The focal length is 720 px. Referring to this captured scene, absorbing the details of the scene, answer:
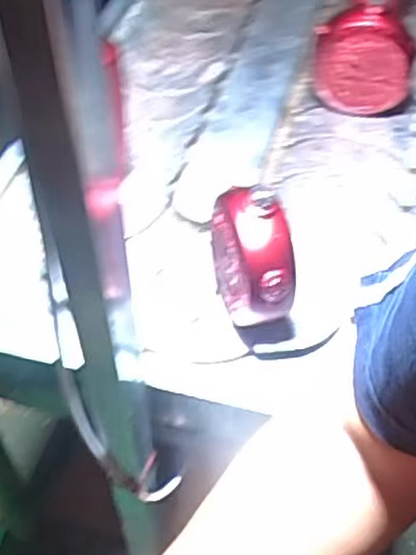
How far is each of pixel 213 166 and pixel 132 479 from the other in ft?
1.344

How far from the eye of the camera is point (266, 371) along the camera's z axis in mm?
733

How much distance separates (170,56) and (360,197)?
374 millimetres

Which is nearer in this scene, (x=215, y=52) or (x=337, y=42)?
(x=337, y=42)

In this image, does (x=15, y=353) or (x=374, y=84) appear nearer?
(x=15, y=353)

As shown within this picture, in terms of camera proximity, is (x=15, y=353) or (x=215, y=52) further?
(x=215, y=52)

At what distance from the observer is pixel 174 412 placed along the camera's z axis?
28.75 inches

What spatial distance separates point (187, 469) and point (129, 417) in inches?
5.66

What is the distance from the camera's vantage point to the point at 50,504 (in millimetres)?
1127

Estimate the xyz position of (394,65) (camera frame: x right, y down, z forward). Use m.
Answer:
(0.246, -0.273, 0.957)

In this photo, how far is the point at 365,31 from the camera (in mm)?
935

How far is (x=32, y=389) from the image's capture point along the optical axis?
30.64 inches

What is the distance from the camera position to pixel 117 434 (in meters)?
0.701

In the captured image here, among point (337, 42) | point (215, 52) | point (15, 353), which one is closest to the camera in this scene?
point (15, 353)

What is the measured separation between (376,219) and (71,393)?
0.454 meters

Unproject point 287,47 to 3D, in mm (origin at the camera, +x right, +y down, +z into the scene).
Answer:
(121, -341, 1112)

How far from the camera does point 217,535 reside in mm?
370

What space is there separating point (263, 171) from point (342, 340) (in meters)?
0.296

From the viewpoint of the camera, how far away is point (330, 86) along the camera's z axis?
1.003m

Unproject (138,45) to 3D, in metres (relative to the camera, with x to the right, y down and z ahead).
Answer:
(-0.098, -0.329, 1.081)

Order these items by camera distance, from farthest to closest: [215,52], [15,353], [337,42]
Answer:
[215,52], [337,42], [15,353]

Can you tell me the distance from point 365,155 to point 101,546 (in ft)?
2.591

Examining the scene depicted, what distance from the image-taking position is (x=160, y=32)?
111.6 cm
